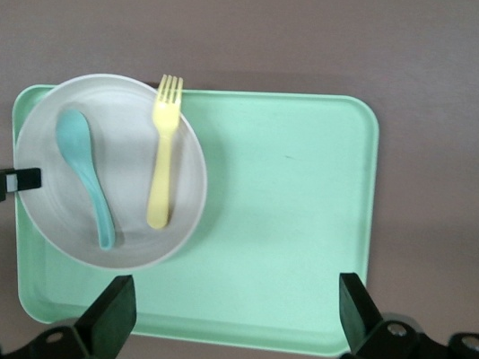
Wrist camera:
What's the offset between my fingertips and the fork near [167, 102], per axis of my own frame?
left: 74 millimeters, then up: 88 millimeters, then forward: 171 millimeters
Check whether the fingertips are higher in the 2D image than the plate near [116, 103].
no
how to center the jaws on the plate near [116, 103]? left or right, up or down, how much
left: 131 millimeters, then up: 88 millimeters
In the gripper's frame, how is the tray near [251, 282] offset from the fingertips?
right: 3 millimeters, then down: 98 millimeters, then forward: 190 millimeters
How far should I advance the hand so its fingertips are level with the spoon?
194 millimeters
